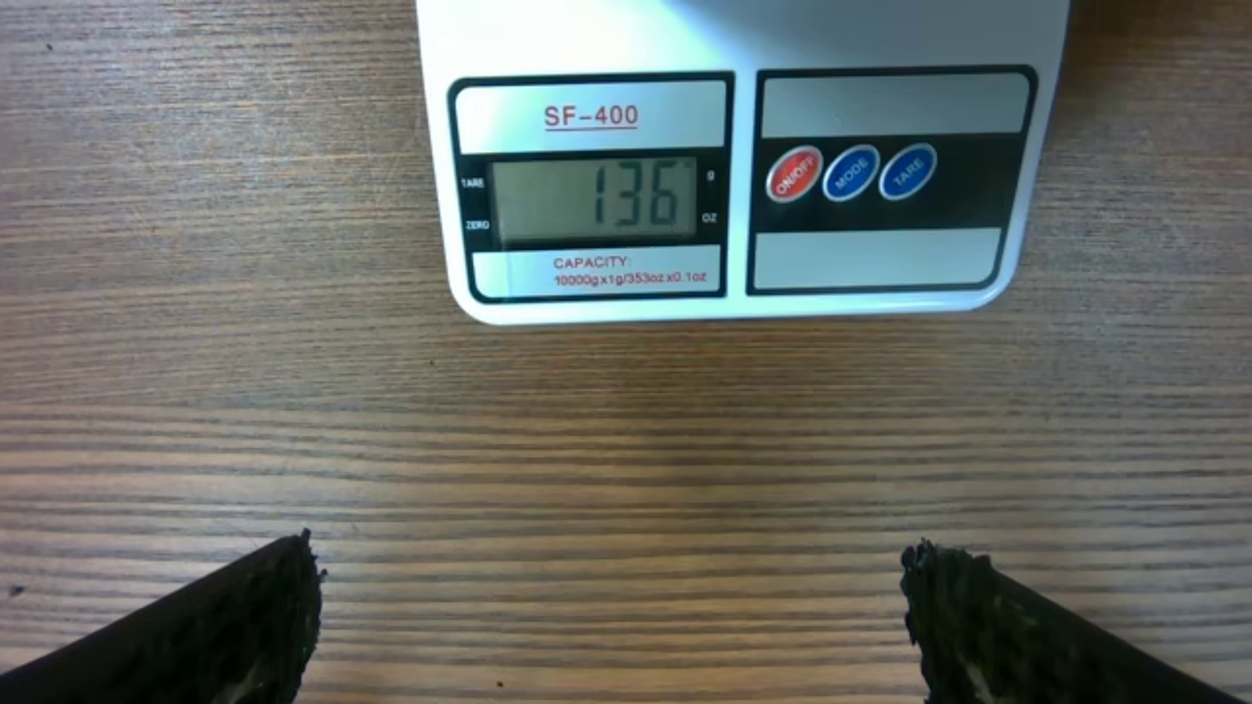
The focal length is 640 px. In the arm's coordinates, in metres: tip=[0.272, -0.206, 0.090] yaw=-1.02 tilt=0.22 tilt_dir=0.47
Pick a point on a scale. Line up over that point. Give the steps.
Scale: at (718, 157)
Spot straight below the gripper: (619, 385)
Gap right in the image ≈ 0.024 m
Gap up in the image ≈ 0.066 m
Image right, in the arm's axes = (cos(yaw), sin(yaw)) = (cos(-1.02), sin(-1.02)) = (0.523, -0.852)
Image up, in the arm's axes = (-sin(yaw), cos(yaw)) = (0.852, 0.523)
Move = gap right × image right + gap up × image up = 0.024 × (0.523, -0.852) + 0.066 × (0.852, 0.523) = (0.069, 0.014) m
Target = tip + move = (0.272, -0.206) + (0.069, 0.014) = (0.341, -0.192) m
Distance to move = √(0.069² + 0.014²) = 0.070 m
Lined up before the move (within 0.02 m)? 0.070 ≥ 0.02, so no
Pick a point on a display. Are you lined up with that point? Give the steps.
Display: at (601, 198)
Spot straight below the gripper: (619, 385)
Gap right in the image ≈ -0.005 m
Gap up in the image ≈ 0.056 m
Image right, in the arm's axes = (cos(yaw), sin(yaw)) = (cos(-1.02), sin(-1.02)) = (0.523, -0.852)
Image up, in the arm's axes = (-sin(yaw), cos(yaw)) = (0.852, 0.523)
Move = gap right × image right + gap up × image up = -0.005 × (0.523, -0.852) + 0.056 × (0.852, 0.523) = (0.045, 0.034) m
Target = tip + move = (0.272, -0.206) + (0.045, 0.034) = (0.317, -0.172) m
Distance to move = √(0.045² + 0.034²) = 0.056 m
Lined up (within 0.02 m)? 0.056 ≥ 0.02, so no
